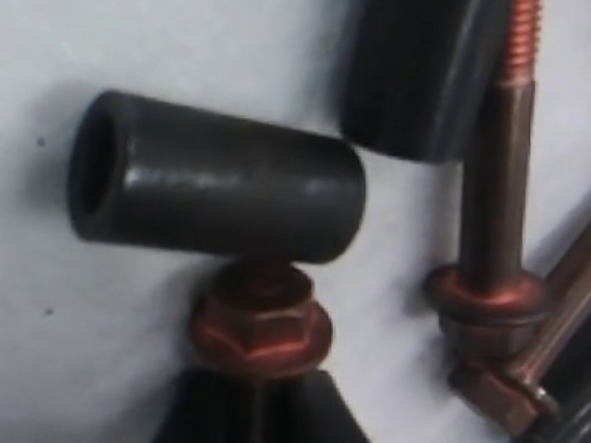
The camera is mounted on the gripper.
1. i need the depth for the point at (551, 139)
about 5.2 inches
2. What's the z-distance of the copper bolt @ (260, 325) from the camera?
about 4.0 inches
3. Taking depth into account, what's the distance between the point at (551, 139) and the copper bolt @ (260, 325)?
about 2.5 inches
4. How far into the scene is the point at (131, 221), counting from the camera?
about 3.4 inches
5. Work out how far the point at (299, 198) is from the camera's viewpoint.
about 3.8 inches
